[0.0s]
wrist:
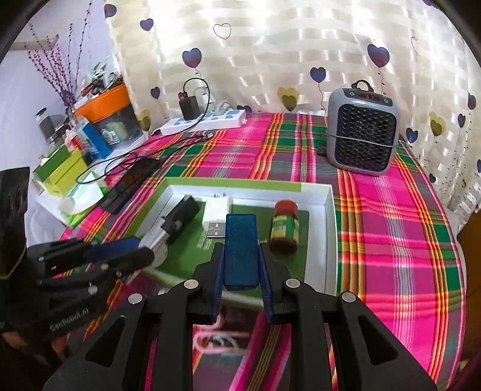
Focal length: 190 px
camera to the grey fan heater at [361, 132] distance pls I'd say 206 millimetres.
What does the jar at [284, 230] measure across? I'd say 28 millimetres.
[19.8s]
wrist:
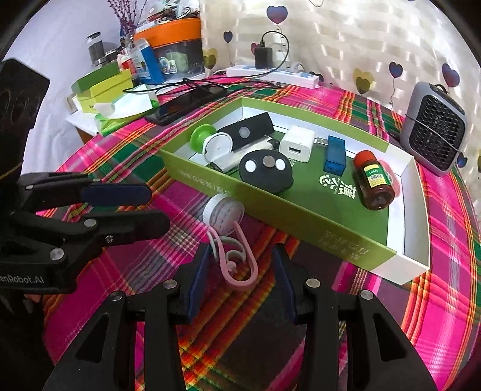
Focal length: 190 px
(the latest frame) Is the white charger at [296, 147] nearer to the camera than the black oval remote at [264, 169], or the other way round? The black oval remote is in front.
